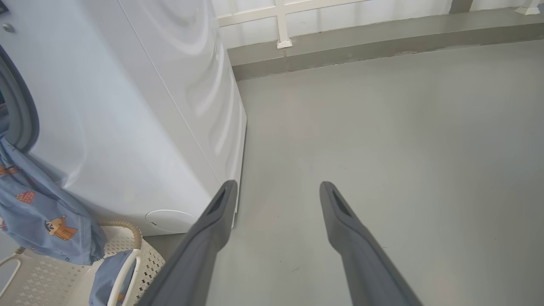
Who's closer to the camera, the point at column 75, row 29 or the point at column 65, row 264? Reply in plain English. The point at column 75, row 29 is closest.
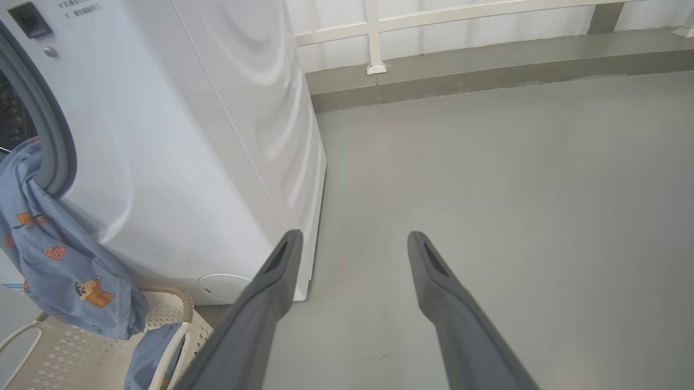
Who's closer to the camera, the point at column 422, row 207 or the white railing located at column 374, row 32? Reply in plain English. The point at column 422, row 207 is closest.
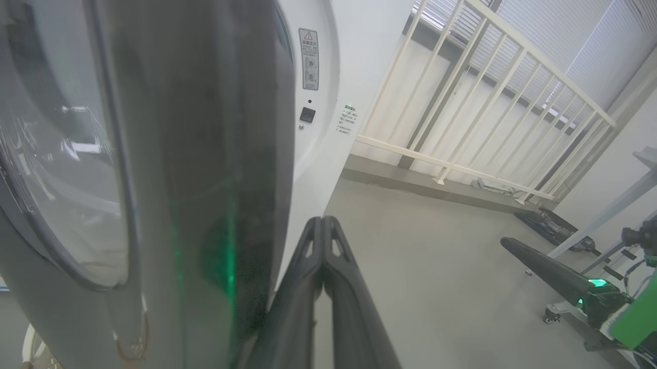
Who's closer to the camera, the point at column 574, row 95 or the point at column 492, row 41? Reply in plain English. The point at column 492, row 41 is closest.
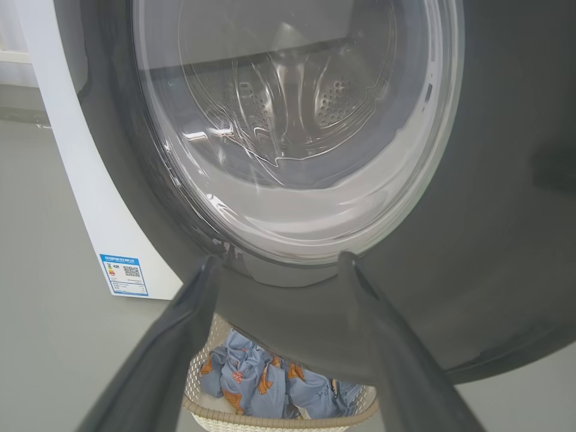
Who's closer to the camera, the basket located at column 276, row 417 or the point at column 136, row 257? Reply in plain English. The basket located at column 276, row 417 is closest.
